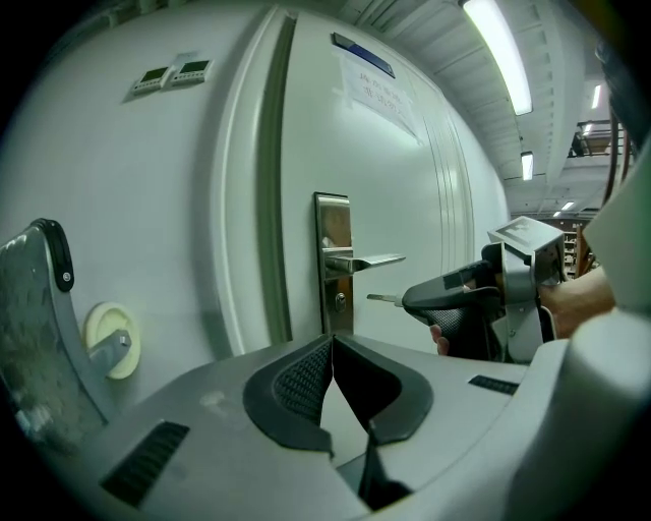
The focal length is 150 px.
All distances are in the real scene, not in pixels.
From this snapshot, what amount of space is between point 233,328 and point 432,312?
0.290 metres

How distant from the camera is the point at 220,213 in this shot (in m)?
0.201

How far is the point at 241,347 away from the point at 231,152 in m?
0.332

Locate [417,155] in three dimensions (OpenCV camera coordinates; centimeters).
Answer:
(29.2, -34.4, 40.4)

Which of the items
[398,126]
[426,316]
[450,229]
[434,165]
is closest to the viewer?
[426,316]

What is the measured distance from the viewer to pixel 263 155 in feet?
0.727

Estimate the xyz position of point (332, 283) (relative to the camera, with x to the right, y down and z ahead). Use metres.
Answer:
(0.007, 0.042, 0.269)

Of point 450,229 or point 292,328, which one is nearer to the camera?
point 292,328

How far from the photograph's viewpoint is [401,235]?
1.207ft

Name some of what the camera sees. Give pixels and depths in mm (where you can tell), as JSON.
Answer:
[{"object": "key", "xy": [382, 298]}, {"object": "keyhole", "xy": [339, 300], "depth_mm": 279}]

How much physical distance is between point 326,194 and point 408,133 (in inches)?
16.39

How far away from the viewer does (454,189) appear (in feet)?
1.836

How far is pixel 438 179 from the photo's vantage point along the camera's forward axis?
0.477 m

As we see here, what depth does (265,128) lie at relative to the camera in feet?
0.705

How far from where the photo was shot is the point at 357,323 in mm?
319

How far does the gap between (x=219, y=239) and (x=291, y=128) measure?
0.756 feet

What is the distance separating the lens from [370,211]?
31.5cm

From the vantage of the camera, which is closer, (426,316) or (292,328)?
(426,316)
